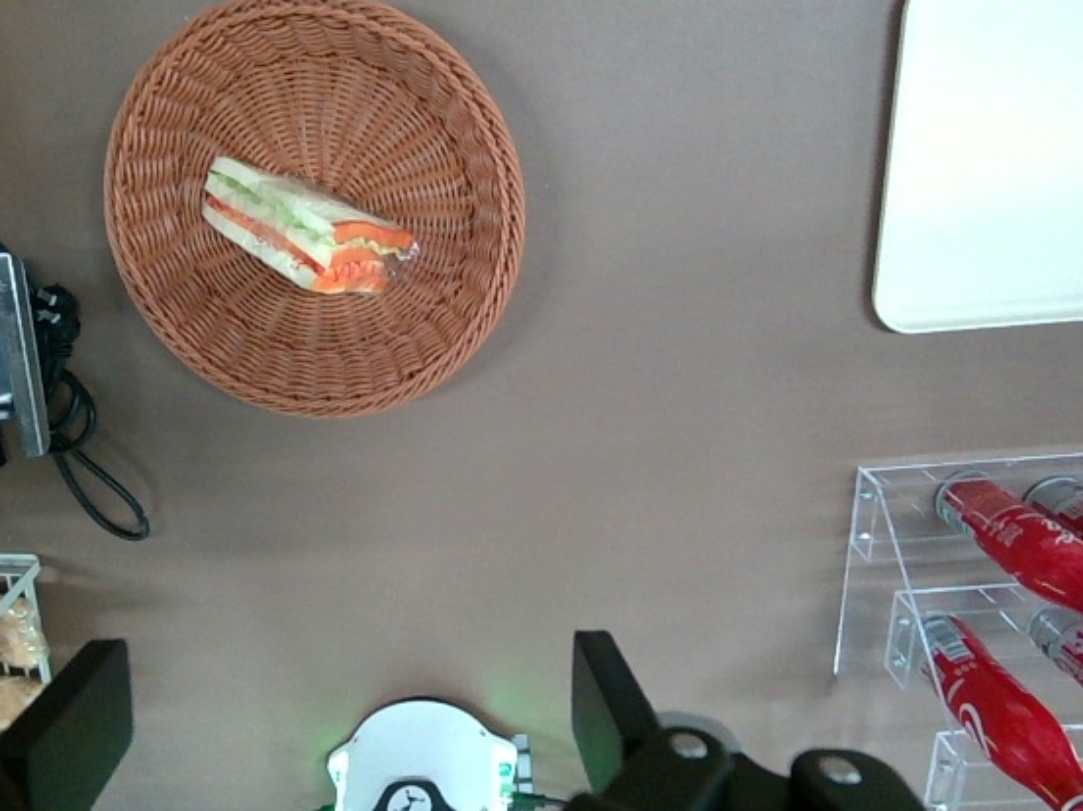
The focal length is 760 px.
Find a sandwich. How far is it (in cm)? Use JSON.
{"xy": [306, 230], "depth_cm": 47.1}
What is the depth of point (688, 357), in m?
0.619
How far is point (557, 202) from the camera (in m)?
0.577
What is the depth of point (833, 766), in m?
0.098
